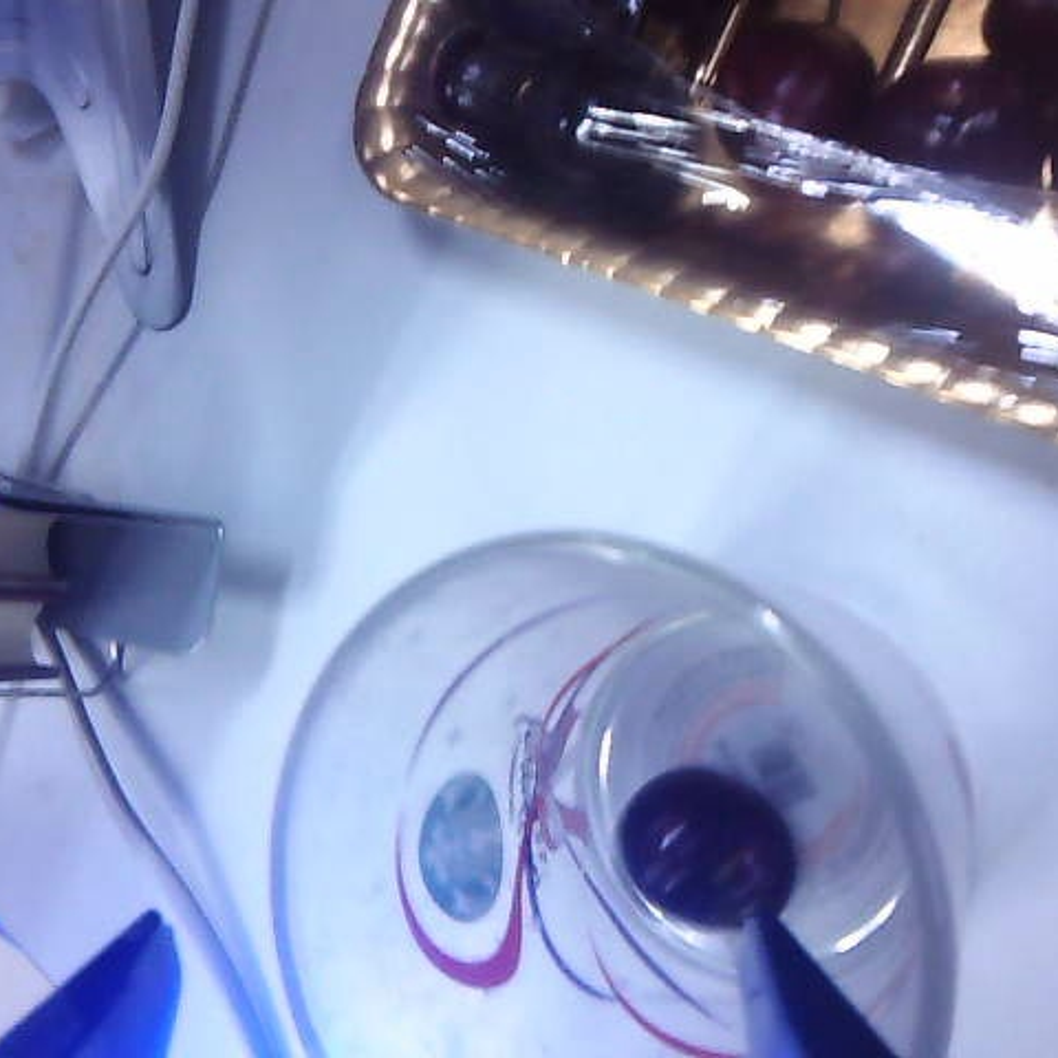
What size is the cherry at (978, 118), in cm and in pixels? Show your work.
True size: about 2.5 cm
Edges: (878, 101), (1036, 128)
Apparent size = sqrt((1036 - 878)^2 + (128 - 101)^2) = 160 px
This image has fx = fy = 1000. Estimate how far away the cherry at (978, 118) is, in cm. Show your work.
Depth = focal length * true size / apparent size = 1000 * 2.5 / 160 = 15.6 cm
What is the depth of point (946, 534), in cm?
17.7
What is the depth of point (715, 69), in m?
0.177
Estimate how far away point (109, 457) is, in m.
0.269
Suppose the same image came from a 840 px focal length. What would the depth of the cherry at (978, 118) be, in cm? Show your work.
Depth = focal length * true size / apparent size = 840 * 2.5 / 160 = 13.1 cm
